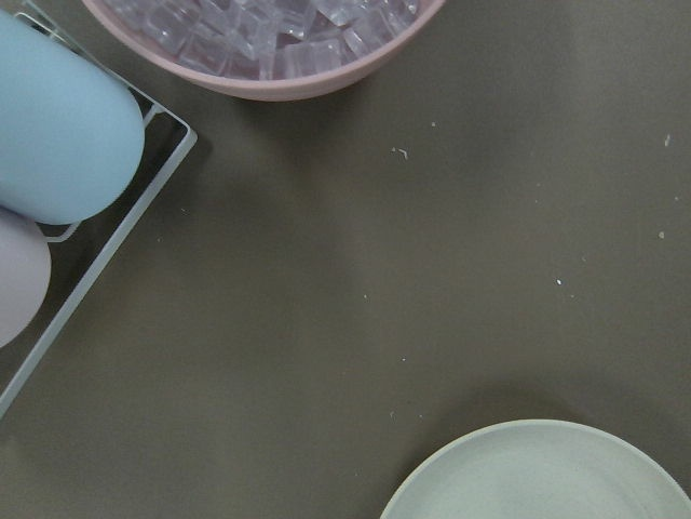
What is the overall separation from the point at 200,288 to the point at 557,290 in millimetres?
220

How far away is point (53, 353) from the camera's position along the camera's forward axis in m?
0.31

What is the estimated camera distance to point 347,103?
1.031 feet

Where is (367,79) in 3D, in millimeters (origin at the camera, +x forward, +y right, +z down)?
(315, 14, -115)

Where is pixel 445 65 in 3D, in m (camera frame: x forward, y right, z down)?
(0.315, 0.062, -0.124)

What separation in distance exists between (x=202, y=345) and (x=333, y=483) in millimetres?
116

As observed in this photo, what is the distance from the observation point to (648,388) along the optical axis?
309 mm

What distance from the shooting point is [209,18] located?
267mm

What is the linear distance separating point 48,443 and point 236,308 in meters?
0.14

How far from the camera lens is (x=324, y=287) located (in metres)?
0.31

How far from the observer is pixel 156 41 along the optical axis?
0.26m

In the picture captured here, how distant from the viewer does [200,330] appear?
0.31 meters

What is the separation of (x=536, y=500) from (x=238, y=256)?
0.767ft

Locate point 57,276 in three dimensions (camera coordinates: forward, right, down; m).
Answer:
(0.306, -0.176, 0.008)

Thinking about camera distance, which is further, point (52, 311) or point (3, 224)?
point (52, 311)

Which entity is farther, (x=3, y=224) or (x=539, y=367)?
(x=539, y=367)

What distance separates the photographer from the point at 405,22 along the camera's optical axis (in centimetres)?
26.1

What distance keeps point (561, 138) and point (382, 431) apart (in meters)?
0.21

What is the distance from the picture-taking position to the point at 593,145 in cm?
31.3

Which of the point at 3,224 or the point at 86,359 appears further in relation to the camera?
the point at 86,359

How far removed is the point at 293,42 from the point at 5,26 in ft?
0.46
